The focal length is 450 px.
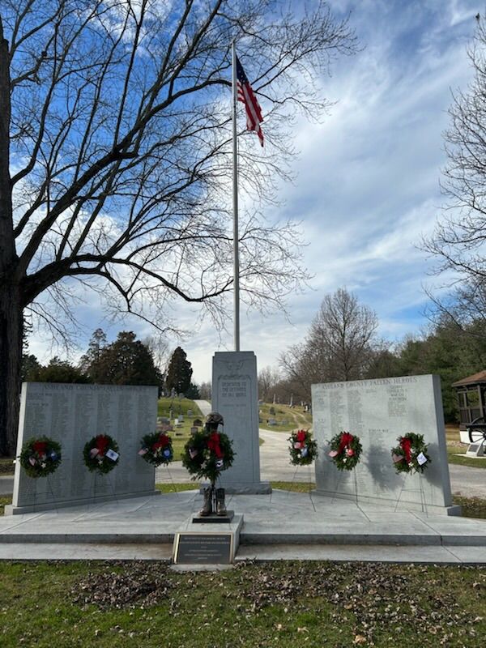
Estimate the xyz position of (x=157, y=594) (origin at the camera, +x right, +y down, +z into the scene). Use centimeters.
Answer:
(-87, 276, 464)

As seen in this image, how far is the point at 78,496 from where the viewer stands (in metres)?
9.20

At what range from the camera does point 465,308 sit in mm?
18281

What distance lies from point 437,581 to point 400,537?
4.43 feet

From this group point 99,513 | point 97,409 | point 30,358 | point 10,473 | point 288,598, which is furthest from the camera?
point 30,358

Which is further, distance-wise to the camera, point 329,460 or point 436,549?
point 329,460

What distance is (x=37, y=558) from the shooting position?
587 cm

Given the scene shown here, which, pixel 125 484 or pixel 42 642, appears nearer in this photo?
pixel 42 642

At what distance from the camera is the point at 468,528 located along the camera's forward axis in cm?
664

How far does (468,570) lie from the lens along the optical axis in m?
5.29

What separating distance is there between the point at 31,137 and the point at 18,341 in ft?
25.8

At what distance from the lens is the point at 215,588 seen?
482 centimetres

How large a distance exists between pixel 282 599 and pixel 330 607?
1.55ft

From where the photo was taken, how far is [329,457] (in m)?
9.78

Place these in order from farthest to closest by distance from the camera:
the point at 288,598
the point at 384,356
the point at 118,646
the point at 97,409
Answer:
the point at 384,356, the point at 97,409, the point at 288,598, the point at 118,646

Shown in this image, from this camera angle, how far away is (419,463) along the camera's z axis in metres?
7.88

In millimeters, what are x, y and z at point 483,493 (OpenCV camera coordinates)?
(5898, 4168, 11141)

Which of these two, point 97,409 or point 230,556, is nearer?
point 230,556

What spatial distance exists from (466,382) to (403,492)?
70.6 ft

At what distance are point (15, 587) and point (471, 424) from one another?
76.6 feet

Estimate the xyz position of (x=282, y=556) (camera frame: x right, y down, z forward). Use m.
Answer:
(0.50, 2.95, 5.75)

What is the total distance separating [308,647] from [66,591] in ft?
8.62

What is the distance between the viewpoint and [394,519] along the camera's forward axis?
7.28m
